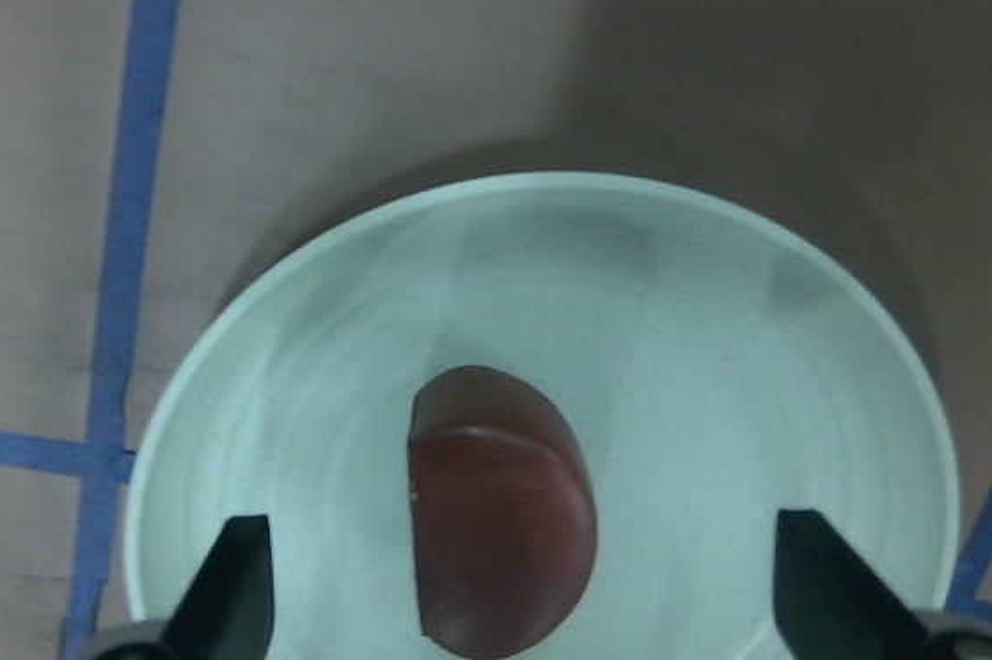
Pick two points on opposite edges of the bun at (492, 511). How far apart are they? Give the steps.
Physical span ≈ 4.0 cm
Edge pixels: (412, 517), (594, 505)
Span in the image = √((594 - 412)² + (517 - 505)²) = 182 px
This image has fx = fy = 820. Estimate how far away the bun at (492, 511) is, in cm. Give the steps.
Depth = focal length × physical span / span in the image = 820 × 4.0 / 182 = 18.0 cm
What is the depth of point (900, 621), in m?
0.11
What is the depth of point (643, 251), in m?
0.20
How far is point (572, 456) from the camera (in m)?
0.18
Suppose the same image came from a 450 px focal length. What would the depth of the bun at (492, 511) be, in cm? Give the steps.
Depth = focal length × physical span / span in the image = 450 × 4.0 / 182 = 9.9 cm
